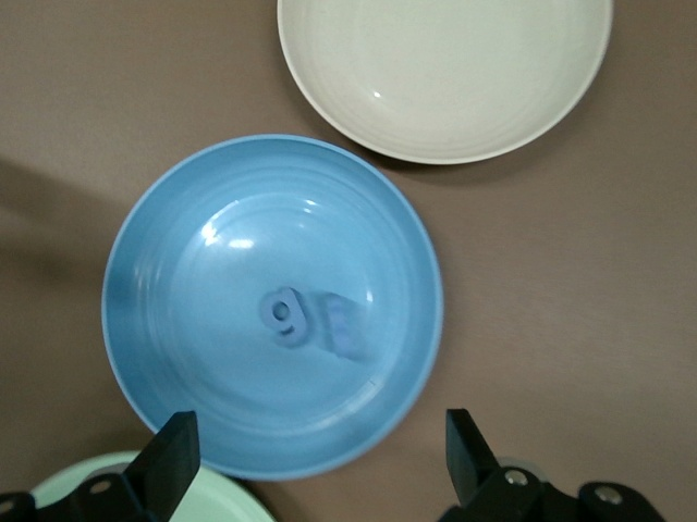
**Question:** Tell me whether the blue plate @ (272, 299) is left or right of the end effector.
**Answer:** left

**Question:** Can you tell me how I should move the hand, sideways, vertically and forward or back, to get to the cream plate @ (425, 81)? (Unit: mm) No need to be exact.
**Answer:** right 60, then up 164, then forward 127

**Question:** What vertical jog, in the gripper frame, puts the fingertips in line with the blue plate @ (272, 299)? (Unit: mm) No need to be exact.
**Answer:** up 26

